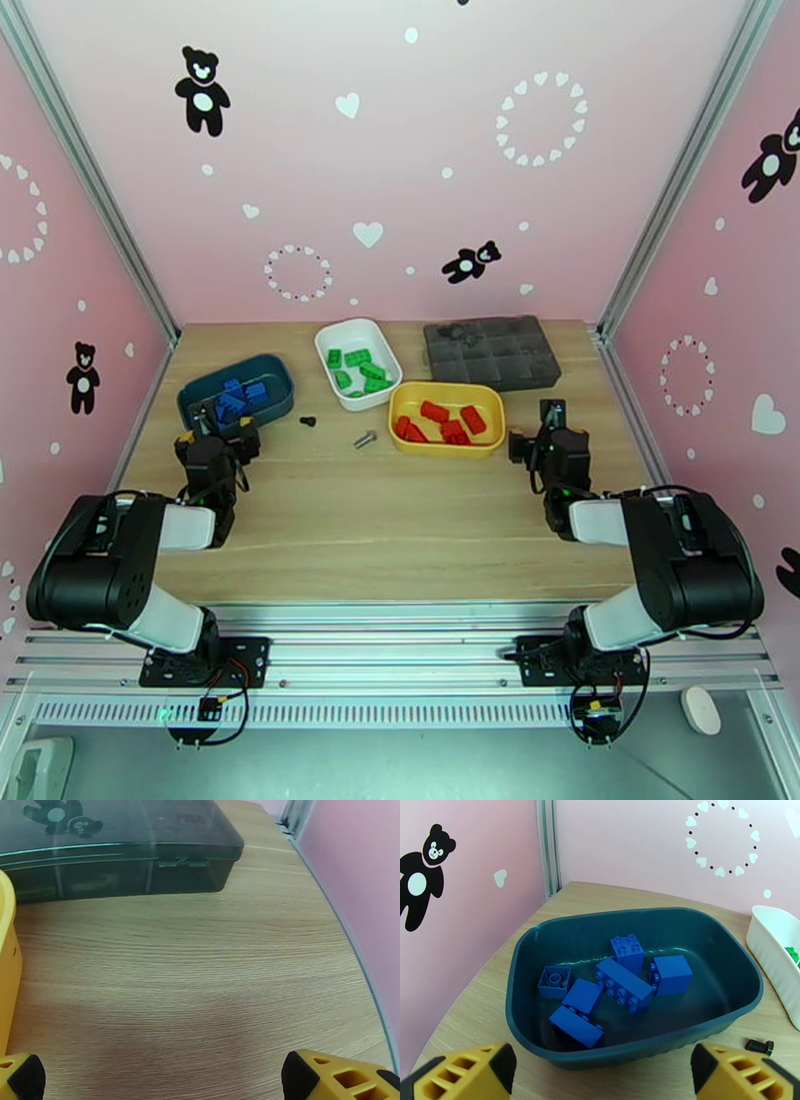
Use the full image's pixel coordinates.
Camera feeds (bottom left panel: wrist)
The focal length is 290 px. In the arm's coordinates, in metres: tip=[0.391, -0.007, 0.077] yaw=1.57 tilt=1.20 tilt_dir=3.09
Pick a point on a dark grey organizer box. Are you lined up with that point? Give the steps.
Dark grey organizer box: pixel (83, 828)
Spot straight below the gripper: (147, 1098)
Offset right in the image ≈ -0.059 m
Offset up in the image ≈ 0.168 m
Image right, in the arm's axes = (cos(yaw), sin(yaw)) = (cos(1.57), sin(1.57)) = (0.001, 1.000)
Image up, in the arm's axes = (-sin(yaw), cos(yaw)) = (-1.000, 0.001)
Move = offset right × image right + offset up × image up = -0.059 × (0.001, 1.000) + 0.168 × (-1.000, 0.001) = (-0.168, -0.059) m
Target = tip + move = (0.391, -0.007) + (-0.168, -0.059) = (0.223, -0.066) m
Distance to move = √((-0.168)² + (-0.059)²) = 0.178 m
Lined up (within 0.02 m)? 0.178 ≥ 0.02, so no
